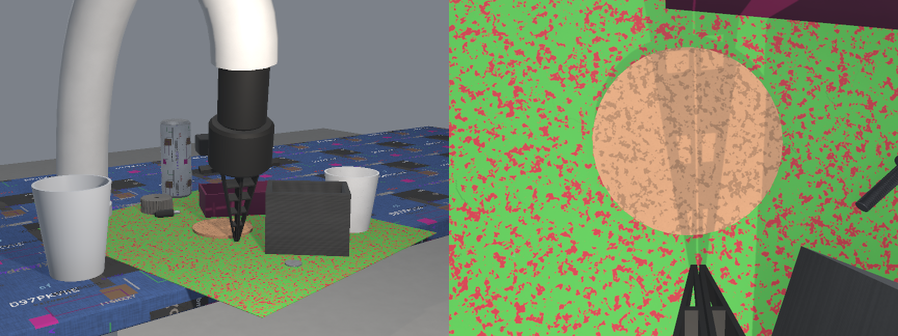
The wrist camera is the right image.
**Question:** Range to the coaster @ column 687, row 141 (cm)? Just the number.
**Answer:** 11.3

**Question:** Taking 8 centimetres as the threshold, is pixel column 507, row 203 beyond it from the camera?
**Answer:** Yes.

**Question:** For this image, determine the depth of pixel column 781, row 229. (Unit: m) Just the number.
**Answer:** 0.116

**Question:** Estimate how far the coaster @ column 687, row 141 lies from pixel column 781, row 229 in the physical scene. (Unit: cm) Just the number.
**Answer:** 6.0

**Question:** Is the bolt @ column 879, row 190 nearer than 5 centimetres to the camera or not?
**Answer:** No.

